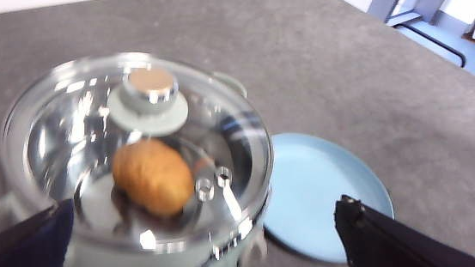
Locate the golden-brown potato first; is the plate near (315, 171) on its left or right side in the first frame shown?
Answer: right
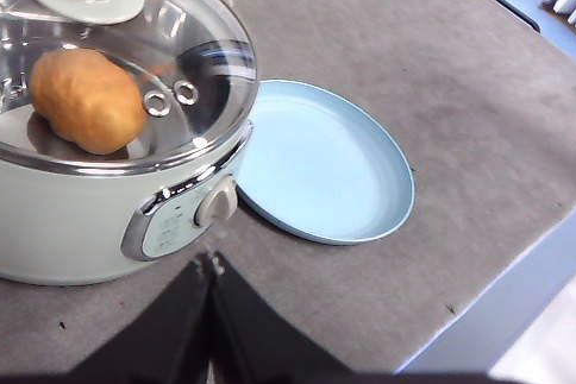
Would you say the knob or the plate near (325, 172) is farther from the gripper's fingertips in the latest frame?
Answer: the plate
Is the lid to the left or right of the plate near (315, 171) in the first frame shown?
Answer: left
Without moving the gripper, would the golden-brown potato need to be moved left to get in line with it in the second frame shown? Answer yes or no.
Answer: no
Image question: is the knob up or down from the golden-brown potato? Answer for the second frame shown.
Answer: down
